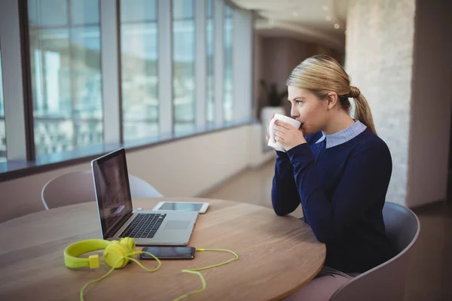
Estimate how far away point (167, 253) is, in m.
1.257
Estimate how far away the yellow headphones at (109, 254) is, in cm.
117.1
